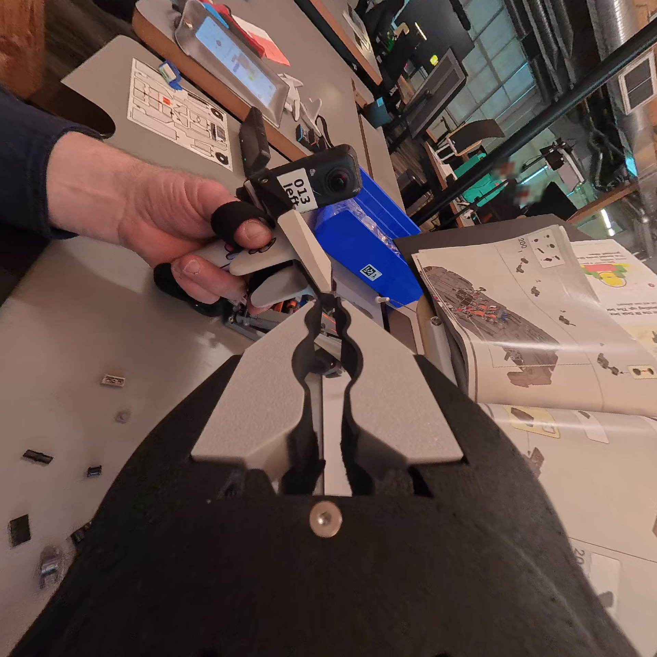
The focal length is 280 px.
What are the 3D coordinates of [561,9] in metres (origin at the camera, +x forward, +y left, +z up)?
(4.405, -3.716, 5.093)

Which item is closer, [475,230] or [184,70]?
[475,230]

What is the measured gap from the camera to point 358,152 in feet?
2.935

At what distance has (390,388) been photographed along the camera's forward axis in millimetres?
82

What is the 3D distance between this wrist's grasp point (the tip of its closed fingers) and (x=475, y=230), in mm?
413

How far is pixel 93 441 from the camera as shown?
0.221 m

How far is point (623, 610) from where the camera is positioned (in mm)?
190

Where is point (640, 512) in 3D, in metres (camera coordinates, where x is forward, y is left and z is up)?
(0.202, -0.228, -0.135)

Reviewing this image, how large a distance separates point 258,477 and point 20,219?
0.281m

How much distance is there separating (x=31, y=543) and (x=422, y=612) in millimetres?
272

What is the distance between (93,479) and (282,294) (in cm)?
20.4

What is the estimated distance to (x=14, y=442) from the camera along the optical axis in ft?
0.638

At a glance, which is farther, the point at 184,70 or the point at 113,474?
the point at 184,70

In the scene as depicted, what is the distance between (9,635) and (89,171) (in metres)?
0.299

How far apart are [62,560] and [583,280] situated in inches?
22.34

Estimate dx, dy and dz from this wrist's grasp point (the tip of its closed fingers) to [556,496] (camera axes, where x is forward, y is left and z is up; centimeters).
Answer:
(5.5, -17.1, -14.1)

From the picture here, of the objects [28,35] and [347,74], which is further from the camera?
[347,74]

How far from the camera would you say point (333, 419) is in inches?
15.31

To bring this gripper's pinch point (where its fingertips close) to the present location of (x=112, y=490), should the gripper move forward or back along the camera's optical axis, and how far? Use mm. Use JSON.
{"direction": "back", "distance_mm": 95}

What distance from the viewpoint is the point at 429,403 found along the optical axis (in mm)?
77

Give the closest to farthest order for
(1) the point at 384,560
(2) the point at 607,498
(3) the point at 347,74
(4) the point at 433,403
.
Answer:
1. (1) the point at 384,560
2. (4) the point at 433,403
3. (2) the point at 607,498
4. (3) the point at 347,74

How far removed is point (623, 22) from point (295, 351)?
6091 mm

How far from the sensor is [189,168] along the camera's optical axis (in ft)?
1.362

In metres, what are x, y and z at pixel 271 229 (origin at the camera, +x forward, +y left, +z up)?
(0.195, 0.040, 0.070)

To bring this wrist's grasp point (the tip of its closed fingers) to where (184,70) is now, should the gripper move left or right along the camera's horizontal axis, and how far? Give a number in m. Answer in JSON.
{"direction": "left", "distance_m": 0.258}

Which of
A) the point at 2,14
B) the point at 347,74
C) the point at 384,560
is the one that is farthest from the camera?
the point at 347,74

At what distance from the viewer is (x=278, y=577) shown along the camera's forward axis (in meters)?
0.043
